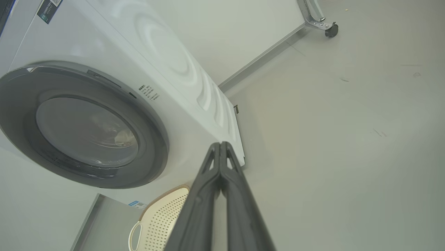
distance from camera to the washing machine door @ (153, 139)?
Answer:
roughly 49.2 centimeters
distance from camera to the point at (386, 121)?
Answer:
roughly 47.6 centimeters
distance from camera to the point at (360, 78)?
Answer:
roughly 61.6 centimeters
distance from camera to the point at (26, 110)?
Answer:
roughly 43.9 centimeters
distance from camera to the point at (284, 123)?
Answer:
roughly 71.1 centimeters
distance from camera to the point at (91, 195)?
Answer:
roughly 136.9 centimeters
